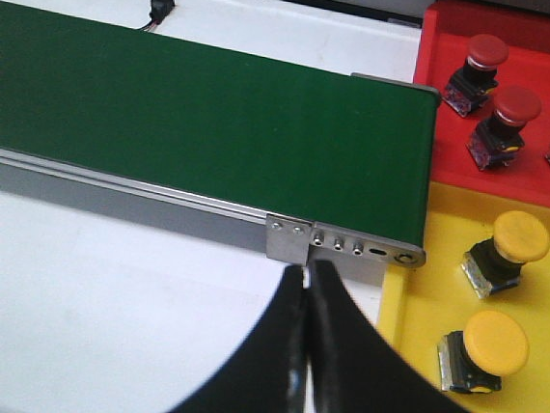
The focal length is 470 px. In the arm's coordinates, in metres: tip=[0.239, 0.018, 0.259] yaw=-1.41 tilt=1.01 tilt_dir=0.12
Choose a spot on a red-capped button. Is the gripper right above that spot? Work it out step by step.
Red-capped button: at (487, 50)
Spot straight below the gripper: below the picture
Gap right in the picture: about 0.169 m
Gap up in the picture: about 0.297 m
Picture right, in the arm's axes = (cos(yaw), sin(yaw)) = (cos(-1.41), sin(-1.41)) = (0.160, -0.987)
Picture up, in the arm's axes = (-sin(yaw), cos(yaw)) = (0.987, 0.160)
Move = gap right * picture right + gap up * picture up = 0.169 * (0.160, -0.987) + 0.297 * (0.987, 0.160) = (0.320, -0.119) m
Goal = tip + move = (0.239, 0.018) + (0.320, -0.119) = (0.559, -0.101) m
Length of the move = sqrt(0.320^2 + (-0.119)^2) = 0.341 m
Lined up (within 0.02 m)? 0.341 >= 0.02, so no
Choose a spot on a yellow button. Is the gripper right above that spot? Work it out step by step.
Yellow button: at (494, 338)
Spot straight below the gripper: below the picture
Gap right in the picture: about 0.115 m
Gap up in the picture: about 0.046 m
Picture right, in the arm's axes = (cos(yaw), sin(yaw)) = (cos(-1.41), sin(-1.41)) = (0.160, -0.987)
Picture up, in the arm's axes = (-sin(yaw), cos(yaw)) = (0.987, 0.160)
Move = gap right * picture right + gap up * picture up = 0.115 * (0.160, -0.987) + 0.046 * (0.987, 0.160) = (0.064, -0.106) m
Goal = tip + move = (0.239, 0.018) + (0.064, -0.106) = (0.303, -0.088) m
Length of the move = sqrt(0.064^2 + (-0.106)^2) = 0.124 m
Lined up (within 0.02 m)? 0.124 >= 0.02, so no
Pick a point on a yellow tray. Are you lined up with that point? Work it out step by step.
Yellow tray: at (429, 301)
Spot straight below the gripper: below the picture
Gap right in the picture: about 0.104 m
Gap up in the picture: about 0.098 m
Picture right, in the arm's axes = (cos(yaw), sin(yaw)) = (cos(-1.41), sin(-1.41)) = (0.160, -0.987)
Picture up, in the arm's axes = (-sin(yaw), cos(yaw)) = (0.987, 0.160)
Move = gap right * picture right + gap up * picture up = 0.104 * (0.160, -0.987) + 0.098 * (0.987, 0.160) = (0.113, -0.087) m
Goal = tip + move = (0.239, 0.018) + (0.113, -0.087) = (0.352, -0.069) m
Length of the move = sqrt(0.113^2 + (-0.087)^2) = 0.143 m
Lined up (within 0.02 m)? 0.143 >= 0.02, so no
